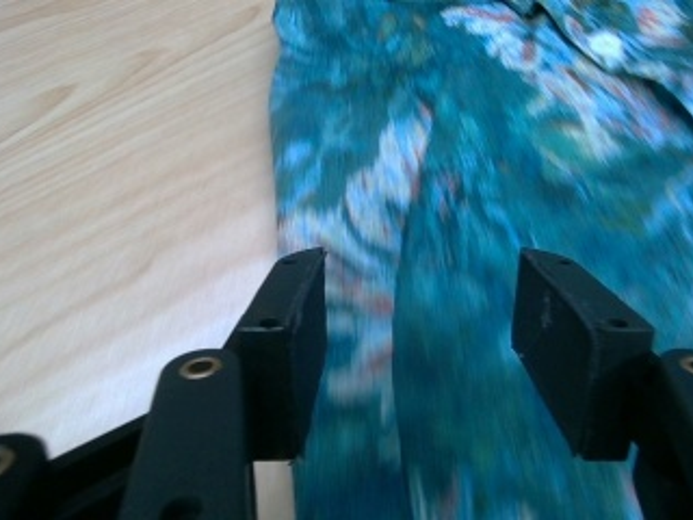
The shirt at 568,176 appears at a camera distance of 6.0 inches.
The spot at 289,401 appears at a camera distance of 2.9 inches.
The spot at 655,113 appears at a camera distance of 6.4 inches.
